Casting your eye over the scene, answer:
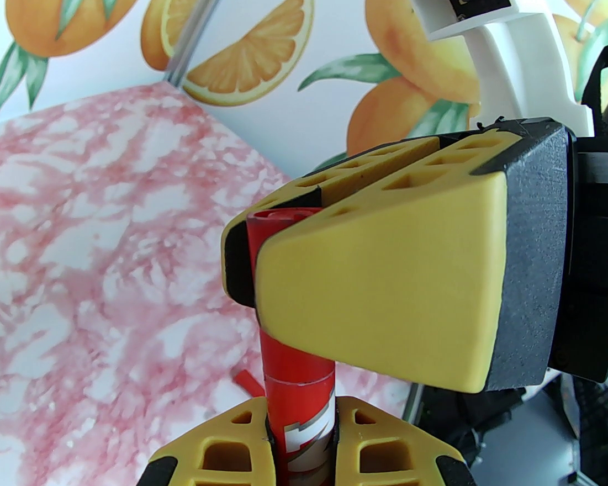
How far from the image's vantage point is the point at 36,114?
1.422 feet

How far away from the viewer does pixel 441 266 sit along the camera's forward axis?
0.050 m

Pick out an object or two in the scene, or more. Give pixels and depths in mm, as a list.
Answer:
- pen (302,443): 69 mm

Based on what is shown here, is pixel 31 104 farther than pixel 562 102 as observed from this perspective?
Yes

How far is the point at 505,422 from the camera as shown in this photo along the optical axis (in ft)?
1.150

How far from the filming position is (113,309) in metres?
0.338

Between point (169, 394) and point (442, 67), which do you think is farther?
point (442, 67)

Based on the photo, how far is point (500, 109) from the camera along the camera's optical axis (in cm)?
11.2

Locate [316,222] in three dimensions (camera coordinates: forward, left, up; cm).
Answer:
(5.6, -0.2, 0.3)

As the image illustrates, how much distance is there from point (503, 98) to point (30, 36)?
0.570 meters

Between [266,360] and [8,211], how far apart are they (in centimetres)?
42.3

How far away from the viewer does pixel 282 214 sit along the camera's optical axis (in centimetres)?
6.4

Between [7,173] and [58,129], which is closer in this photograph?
[7,173]

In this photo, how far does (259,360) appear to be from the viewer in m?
0.398

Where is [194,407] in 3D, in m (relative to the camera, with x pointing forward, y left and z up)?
(0.320, 0.104, -0.158)

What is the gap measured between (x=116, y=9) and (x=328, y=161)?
0.483 meters

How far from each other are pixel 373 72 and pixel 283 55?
0.173m

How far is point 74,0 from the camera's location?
1.202ft
